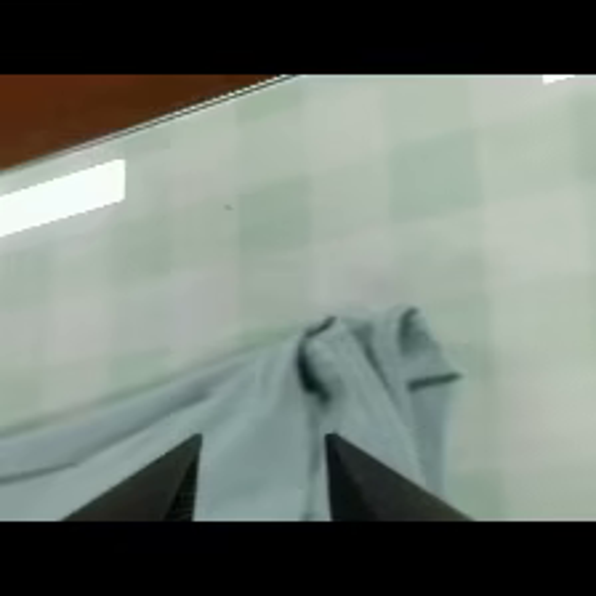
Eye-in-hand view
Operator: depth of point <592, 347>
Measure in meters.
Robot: Estimated at 0.242 meters.
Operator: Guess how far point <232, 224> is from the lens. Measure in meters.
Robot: 0.321 meters or so.
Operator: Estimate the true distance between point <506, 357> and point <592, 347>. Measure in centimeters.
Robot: Estimated: 3.1 centimeters.
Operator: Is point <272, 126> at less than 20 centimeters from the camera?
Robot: No.
